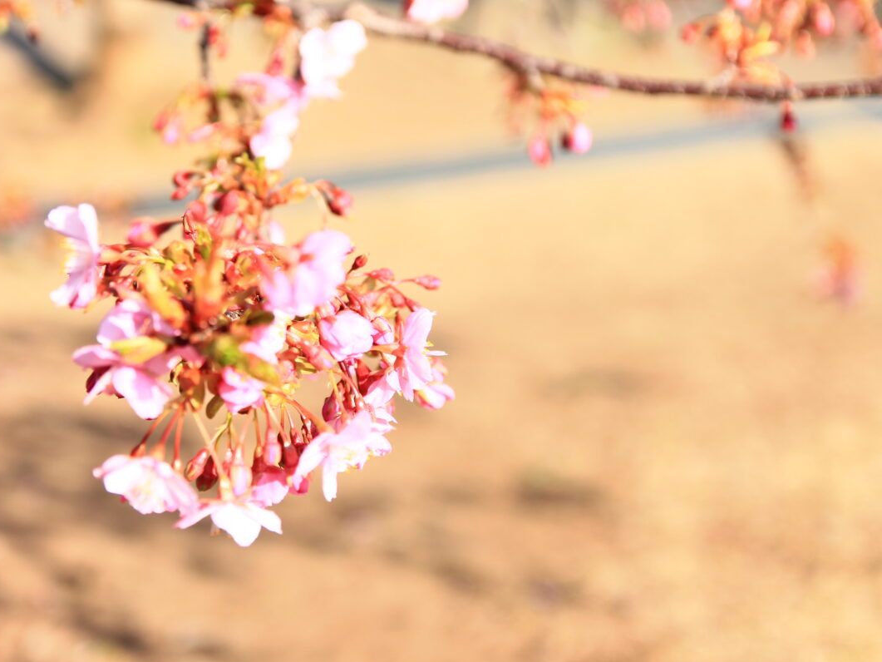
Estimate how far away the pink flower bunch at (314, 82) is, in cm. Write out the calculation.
Edge pixels: (357, 21), (252, 155)
Real span ~ 5.7 cm
Apparent span = sqrt((357 - 252)**2 + (155 - 21)**2) = 170 px
Focal length ~ 2270 px
Distance = focal length * real span / apparent span = 2270 * 5.7 / 170 = 76.1 cm
